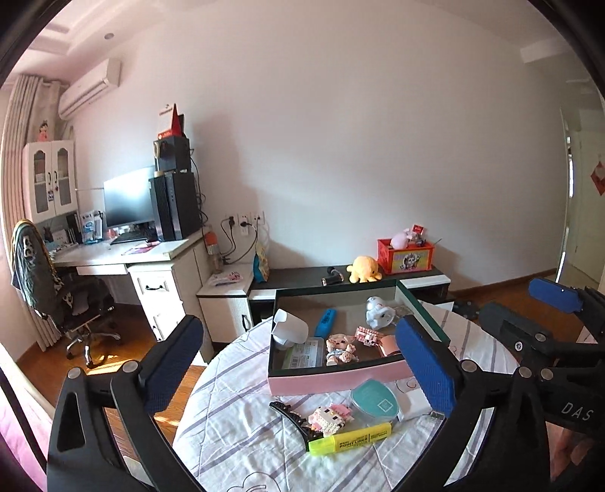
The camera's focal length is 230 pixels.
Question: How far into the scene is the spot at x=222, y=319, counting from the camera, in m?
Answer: I'd estimate 1.207 meters.

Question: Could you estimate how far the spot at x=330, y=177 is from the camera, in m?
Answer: 1.342 meters or so.

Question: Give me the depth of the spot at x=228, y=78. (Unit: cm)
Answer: Depth: 115.3 centimeters.

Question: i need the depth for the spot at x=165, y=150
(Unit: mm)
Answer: Its depth is about 1028 millimeters.

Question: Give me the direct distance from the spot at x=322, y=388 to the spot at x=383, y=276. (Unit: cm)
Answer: I get 109.7 centimeters.

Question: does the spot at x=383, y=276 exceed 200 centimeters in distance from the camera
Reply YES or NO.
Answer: NO

